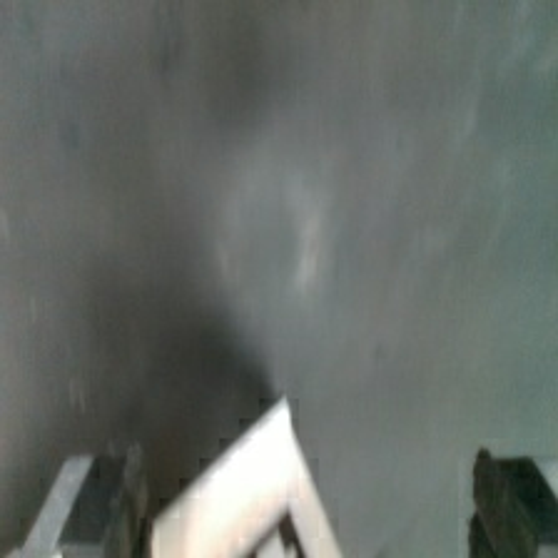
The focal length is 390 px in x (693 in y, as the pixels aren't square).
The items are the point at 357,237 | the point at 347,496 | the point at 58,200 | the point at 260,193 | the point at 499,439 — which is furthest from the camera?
the point at 499,439

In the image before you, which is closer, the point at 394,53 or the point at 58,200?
the point at 58,200

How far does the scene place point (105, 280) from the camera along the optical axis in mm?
96

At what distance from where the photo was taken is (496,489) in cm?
7.8

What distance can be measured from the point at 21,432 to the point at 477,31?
14.9 cm

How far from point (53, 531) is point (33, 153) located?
4.5 centimetres

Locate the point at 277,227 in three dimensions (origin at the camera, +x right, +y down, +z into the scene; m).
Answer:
(-0.002, -0.008, 0.115)

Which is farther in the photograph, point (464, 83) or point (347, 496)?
point (347, 496)

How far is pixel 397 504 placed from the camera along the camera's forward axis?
0.611 ft

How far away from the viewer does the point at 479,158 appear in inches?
5.82

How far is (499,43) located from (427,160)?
3.4 cm

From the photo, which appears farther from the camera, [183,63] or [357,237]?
[357,237]

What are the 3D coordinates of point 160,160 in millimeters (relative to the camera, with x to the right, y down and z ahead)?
(-29, -15, 95)

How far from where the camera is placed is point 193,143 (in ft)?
0.32

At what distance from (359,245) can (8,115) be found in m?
0.10

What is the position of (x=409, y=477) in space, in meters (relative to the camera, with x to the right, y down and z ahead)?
(0.059, 0.053, 0.185)

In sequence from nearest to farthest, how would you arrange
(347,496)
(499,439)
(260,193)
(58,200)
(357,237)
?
(58,200)
(260,193)
(357,237)
(347,496)
(499,439)

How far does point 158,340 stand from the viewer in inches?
4.20

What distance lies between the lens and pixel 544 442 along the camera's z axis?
0.25 meters

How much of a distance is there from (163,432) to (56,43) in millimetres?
64

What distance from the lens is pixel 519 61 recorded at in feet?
0.47

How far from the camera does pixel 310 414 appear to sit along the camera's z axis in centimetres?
14.2

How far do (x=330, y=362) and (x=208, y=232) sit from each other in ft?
0.18
